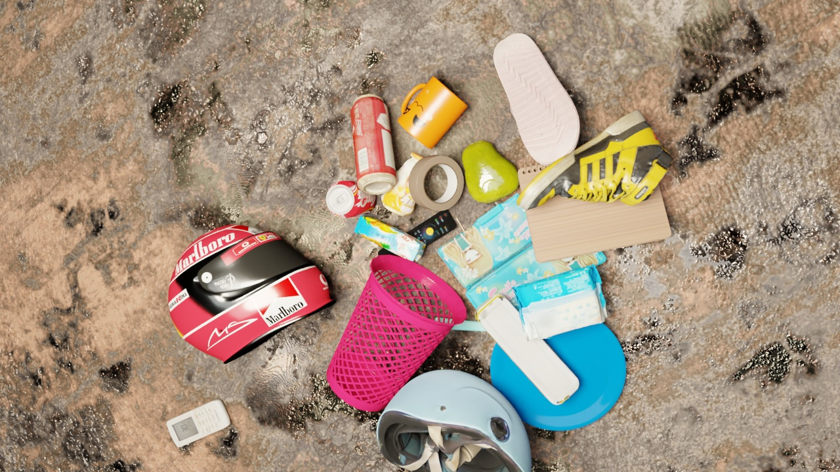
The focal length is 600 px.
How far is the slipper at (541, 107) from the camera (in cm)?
98.9
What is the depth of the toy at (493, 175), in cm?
102.3
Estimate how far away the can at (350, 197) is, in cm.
106.0
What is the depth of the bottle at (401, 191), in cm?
105.6
